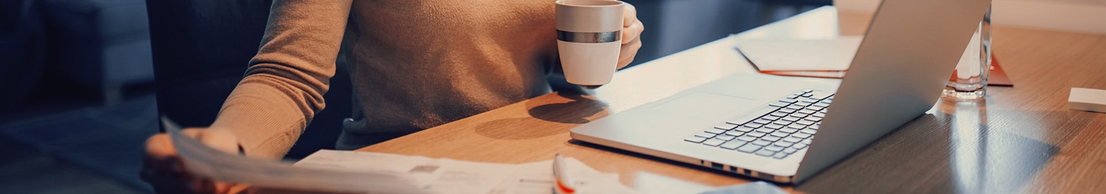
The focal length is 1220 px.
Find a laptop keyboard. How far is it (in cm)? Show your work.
Pixel: (771, 127)
Edges: (683, 140), (832, 102)
Span in pixels = √((832 - 683)² + (140 - 102)²) = 154 px
Real span ≈ 17.0 cm
Distance = focal length × real span / span in pixels = 1220 × 17.0 / 154 = 134.7 cm
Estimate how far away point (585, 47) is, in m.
1.454
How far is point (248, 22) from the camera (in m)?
1.902
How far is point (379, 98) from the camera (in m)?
1.705
